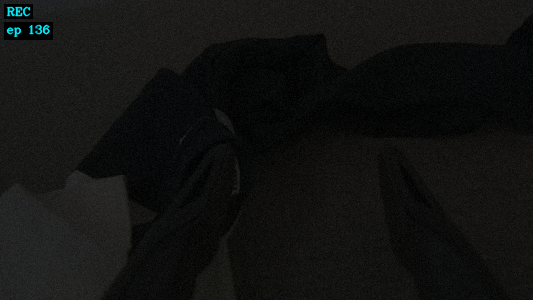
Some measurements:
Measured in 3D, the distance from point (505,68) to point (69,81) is 30.4 centimeters.
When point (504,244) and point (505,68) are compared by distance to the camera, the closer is point (504,244).
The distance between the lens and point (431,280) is 7.6 centimeters.
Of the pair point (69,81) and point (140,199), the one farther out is point (69,81).
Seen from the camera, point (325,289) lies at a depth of 16.9 centimeters.
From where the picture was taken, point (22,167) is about 25.1 centimeters away.
